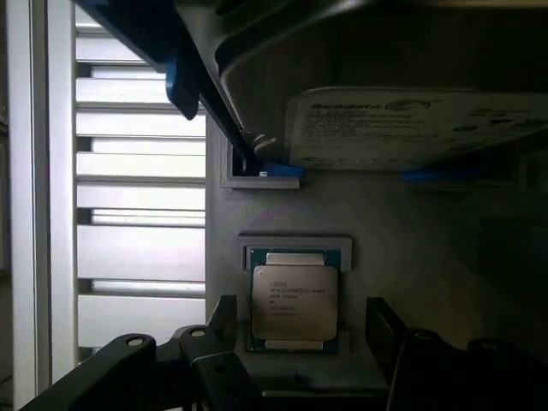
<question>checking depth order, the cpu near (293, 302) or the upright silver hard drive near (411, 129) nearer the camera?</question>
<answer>upright silver hard drive</answer>
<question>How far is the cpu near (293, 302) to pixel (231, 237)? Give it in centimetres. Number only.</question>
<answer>4.6</answer>
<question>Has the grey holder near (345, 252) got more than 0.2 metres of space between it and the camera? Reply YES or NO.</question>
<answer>NO</answer>
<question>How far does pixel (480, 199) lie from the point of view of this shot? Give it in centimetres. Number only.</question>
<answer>17.4</answer>
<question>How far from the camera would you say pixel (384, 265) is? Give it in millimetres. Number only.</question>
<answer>177</answer>
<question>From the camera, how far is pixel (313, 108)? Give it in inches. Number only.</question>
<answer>2.6</answer>
